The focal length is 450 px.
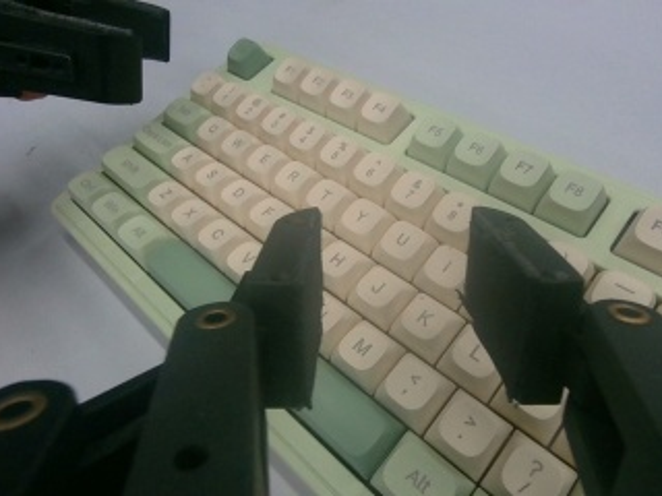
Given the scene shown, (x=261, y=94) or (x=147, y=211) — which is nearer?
(x=147, y=211)

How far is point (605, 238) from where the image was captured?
0.137 metres

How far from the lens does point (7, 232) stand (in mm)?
240

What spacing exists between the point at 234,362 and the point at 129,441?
19mm

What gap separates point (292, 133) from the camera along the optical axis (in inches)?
7.50

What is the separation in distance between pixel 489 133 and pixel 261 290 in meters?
0.120

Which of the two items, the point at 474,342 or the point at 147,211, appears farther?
the point at 147,211

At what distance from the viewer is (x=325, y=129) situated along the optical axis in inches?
7.33

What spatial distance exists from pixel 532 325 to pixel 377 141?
0.128 m

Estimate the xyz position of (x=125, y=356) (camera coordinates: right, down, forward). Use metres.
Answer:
(-0.082, 0.043, 0.184)

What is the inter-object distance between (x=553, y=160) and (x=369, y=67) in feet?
0.485

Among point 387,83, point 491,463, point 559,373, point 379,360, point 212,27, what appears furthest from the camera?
point 212,27

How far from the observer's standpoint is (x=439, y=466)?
11.1 centimetres

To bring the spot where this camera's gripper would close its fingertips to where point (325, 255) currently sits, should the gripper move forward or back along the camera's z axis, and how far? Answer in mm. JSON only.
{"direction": "forward", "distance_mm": 44}

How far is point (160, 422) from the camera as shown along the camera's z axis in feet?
0.184

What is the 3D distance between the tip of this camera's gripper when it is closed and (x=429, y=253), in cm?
3.9

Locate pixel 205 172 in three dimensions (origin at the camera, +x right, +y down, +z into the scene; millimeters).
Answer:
(-52, -32, 193)

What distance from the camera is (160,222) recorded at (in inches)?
7.56

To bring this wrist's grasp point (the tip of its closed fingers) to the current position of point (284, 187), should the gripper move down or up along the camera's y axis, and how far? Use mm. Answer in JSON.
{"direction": "up", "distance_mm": 32}

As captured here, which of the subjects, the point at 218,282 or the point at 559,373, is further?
the point at 218,282

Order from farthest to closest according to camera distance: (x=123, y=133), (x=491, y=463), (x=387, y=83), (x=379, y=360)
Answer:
(x=123, y=133) → (x=387, y=83) → (x=379, y=360) → (x=491, y=463)

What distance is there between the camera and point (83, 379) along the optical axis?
18.2cm

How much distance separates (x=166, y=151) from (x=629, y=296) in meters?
0.188

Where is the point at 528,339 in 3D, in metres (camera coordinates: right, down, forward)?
(0.032, 0.015, 0.071)

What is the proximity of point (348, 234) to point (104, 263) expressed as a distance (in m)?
0.102

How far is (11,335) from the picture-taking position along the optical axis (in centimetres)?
20.1

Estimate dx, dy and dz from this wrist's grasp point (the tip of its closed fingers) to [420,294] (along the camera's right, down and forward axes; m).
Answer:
(0.011, 0.006, 0.028)
